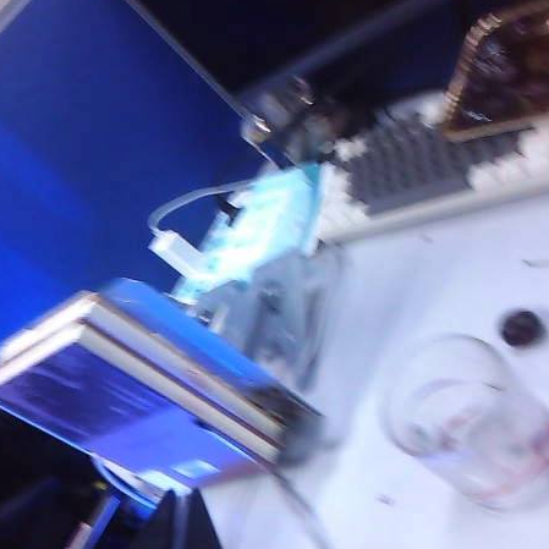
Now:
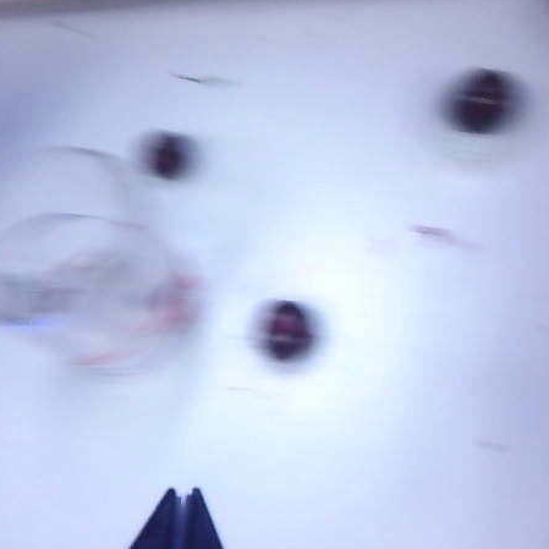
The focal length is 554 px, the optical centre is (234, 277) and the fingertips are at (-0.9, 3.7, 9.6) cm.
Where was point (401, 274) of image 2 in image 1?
out of view
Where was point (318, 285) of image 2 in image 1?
out of view
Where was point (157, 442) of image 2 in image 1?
out of view
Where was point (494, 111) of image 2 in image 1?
out of view
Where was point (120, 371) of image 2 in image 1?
[508, 508]
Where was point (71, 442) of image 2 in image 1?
out of view
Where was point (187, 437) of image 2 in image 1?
out of view
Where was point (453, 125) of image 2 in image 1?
out of view
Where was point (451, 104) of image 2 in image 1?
out of view
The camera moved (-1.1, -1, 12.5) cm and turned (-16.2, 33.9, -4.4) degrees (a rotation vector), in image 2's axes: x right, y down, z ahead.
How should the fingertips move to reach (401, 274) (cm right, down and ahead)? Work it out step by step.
Match in image 1: out of view, so can't triangulate
Depth by eye ≈ 27.0 cm
Right of the camera = (x − centre x) × depth ÷ focal length = (401 − 234) × 27.0 ÷ 554 = 8.1 cm
Down from the camera = (y − centre y) × depth ÷ focal length = (274 − 277) × 27.0 ÷ 554 = -0.1 cm
Offset = (right, down, depth) − fingertips = (8.1, -0.1, 27.0) − (-0.9, 3.7, 9.6) = (9.0, -3.8, 17.4) cm
Between the fingers? no
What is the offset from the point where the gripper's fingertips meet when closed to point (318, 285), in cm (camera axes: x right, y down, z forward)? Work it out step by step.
Match in image 1: out of view, so can't triangulate
Depth by eye ≈ 27.8 cm
Right of the camera = (x − centre x) × depth ÷ focal length = (318 − 234) × 27.8 ÷ 554 = 4.2 cm
Down from the camera = (y − centre y) × depth ÷ focal length = (285 − 277) × 27.8 ÷ 554 = 0.4 cm
Offset = (right, down, depth) − fingertips = (4.2, 0.4, 27.8) − (-0.9, 3.7, 9.6) = (5.1, -3.3, 18.2) cm
Between the fingers? no
